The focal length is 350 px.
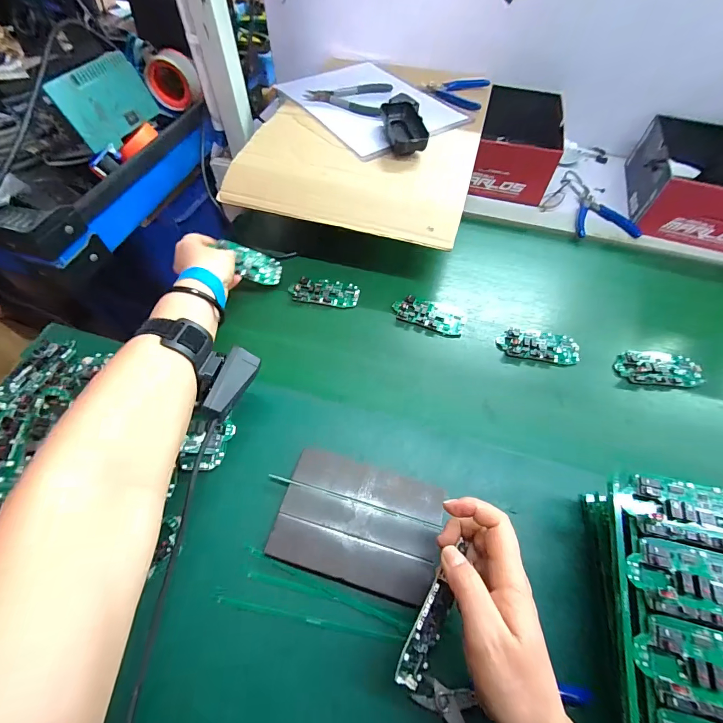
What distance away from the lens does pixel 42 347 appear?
41.8cm

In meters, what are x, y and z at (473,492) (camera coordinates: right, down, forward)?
(0.111, 0.130, 0.346)

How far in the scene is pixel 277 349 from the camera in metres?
0.436

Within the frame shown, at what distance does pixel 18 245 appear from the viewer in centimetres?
41.7

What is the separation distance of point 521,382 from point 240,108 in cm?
60.3

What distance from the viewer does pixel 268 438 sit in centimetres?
37.9

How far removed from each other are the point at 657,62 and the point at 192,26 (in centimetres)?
99.7

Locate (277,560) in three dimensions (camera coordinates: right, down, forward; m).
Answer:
(-0.076, 0.179, 0.314)

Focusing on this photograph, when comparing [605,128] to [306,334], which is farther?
[605,128]

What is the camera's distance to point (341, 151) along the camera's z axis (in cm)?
50.7

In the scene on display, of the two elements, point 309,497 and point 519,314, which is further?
point 519,314

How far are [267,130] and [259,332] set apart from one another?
0.331m

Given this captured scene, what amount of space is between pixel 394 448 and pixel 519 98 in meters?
0.720

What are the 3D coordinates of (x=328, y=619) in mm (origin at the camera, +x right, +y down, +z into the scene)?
(-27, 216, 293)

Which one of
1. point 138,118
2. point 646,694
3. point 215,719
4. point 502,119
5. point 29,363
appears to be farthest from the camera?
point 502,119

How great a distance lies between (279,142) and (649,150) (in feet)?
1.987

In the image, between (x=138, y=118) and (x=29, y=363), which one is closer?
(x=29, y=363)

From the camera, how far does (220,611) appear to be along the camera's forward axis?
290 mm

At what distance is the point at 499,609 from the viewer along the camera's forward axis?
220mm

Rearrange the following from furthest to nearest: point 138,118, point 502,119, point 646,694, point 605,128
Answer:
1. point 605,128
2. point 502,119
3. point 138,118
4. point 646,694

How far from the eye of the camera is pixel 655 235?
1.849ft

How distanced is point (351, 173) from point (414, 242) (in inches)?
5.78

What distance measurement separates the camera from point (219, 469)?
1.167 feet
